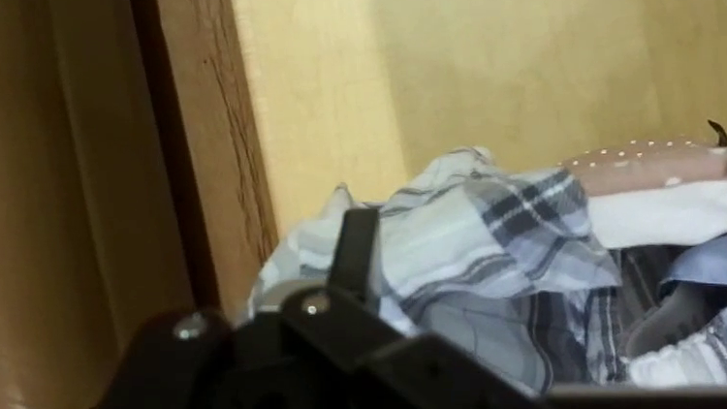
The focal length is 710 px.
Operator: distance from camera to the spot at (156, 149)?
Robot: 111.7 cm
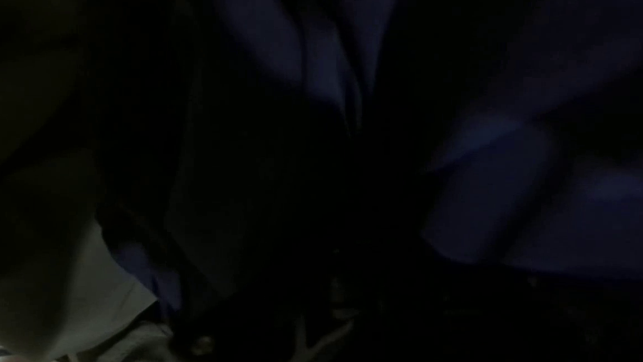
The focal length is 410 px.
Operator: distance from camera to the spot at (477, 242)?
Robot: 10.6 cm
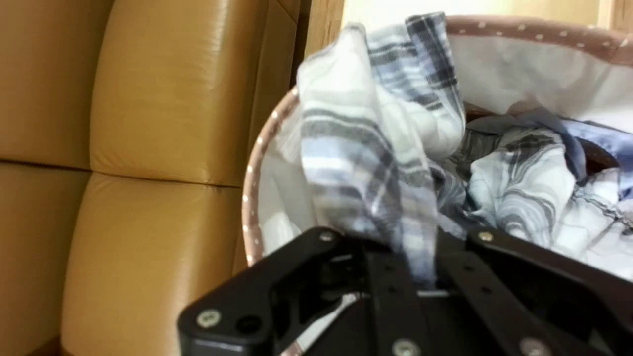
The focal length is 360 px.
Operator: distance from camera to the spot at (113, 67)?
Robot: 109.7 cm
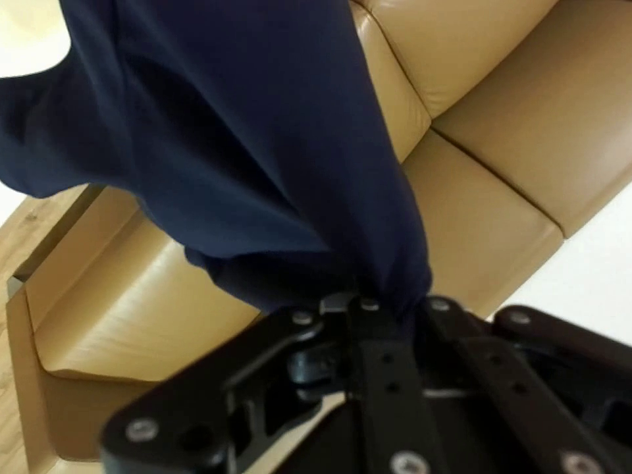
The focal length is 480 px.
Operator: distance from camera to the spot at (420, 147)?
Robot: 143.6 cm
